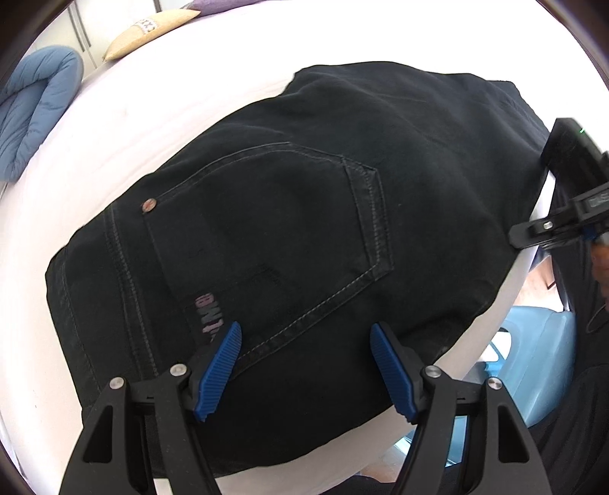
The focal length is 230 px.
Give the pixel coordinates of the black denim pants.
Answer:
(305, 213)

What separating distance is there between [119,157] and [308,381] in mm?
312

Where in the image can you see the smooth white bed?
(152,114)

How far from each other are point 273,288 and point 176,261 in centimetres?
6.9

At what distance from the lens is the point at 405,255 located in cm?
14.5

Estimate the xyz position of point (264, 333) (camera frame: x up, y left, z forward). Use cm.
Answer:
(-4.1, 2.2, 12.5)

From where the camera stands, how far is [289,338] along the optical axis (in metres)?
0.126

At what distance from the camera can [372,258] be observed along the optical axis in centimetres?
14.2

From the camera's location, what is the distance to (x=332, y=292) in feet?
0.444

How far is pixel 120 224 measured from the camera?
0.149 metres

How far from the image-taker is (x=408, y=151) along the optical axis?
153mm

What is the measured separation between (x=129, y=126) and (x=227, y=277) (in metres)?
0.296

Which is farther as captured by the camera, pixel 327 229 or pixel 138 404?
pixel 327 229

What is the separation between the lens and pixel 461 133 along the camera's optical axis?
0.173 meters

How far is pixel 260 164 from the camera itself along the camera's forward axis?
15.0cm

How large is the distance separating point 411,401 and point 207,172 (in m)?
0.180

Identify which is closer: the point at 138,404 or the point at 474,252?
the point at 138,404

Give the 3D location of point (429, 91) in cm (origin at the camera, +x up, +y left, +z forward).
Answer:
(19.0, -14.2, 18.3)
